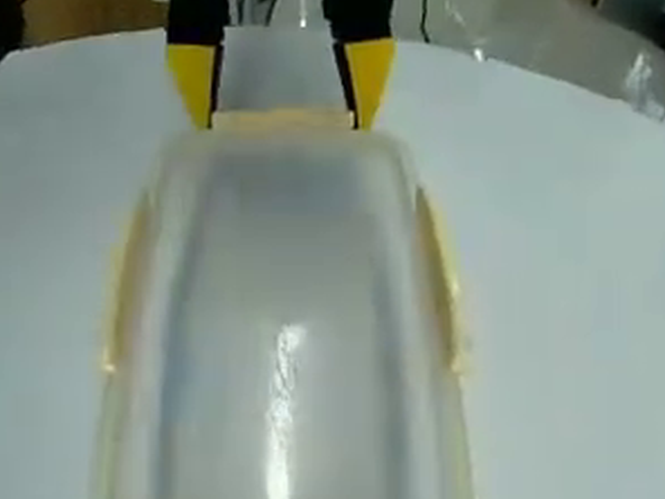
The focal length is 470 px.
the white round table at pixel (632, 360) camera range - 0.254 m
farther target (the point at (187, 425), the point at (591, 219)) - the point at (591, 219)
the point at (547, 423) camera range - 0.219 m
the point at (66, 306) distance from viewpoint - 0.222 m
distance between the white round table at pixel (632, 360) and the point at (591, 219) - 0.119 m
